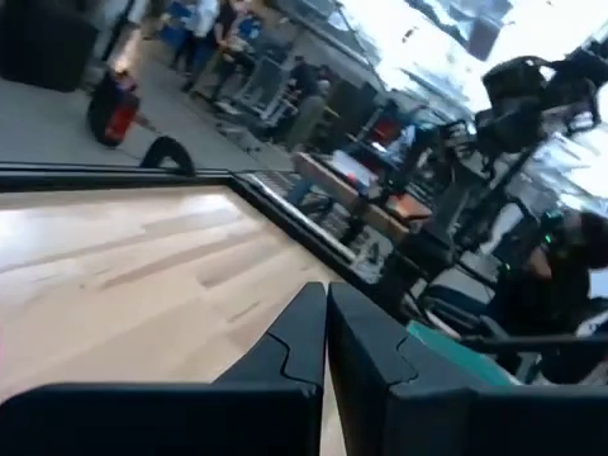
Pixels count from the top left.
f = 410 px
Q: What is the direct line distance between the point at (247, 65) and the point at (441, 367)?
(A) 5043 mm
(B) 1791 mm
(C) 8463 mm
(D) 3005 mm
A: A
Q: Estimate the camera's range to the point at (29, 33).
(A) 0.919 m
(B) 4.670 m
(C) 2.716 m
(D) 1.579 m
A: C
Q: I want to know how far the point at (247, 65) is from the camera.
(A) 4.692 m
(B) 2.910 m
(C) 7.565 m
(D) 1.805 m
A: A
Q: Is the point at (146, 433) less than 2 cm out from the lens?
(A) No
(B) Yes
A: A
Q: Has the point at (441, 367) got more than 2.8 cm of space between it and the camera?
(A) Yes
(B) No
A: A
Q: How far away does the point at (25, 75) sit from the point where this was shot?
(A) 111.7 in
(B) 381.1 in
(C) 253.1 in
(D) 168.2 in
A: A
